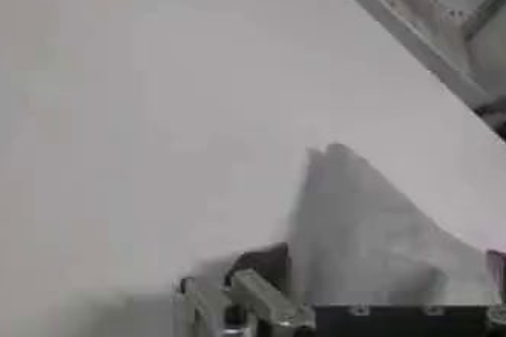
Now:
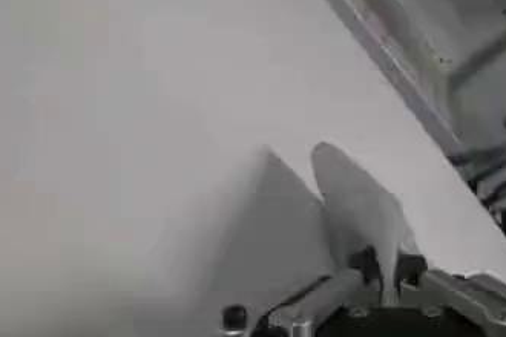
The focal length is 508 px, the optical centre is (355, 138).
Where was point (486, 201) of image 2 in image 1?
out of view
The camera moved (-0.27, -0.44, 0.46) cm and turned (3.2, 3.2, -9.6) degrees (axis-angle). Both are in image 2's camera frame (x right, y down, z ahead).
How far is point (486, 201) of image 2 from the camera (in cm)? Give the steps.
Match in image 1: out of view, so can't triangulate
Depth ≈ 114.9 cm
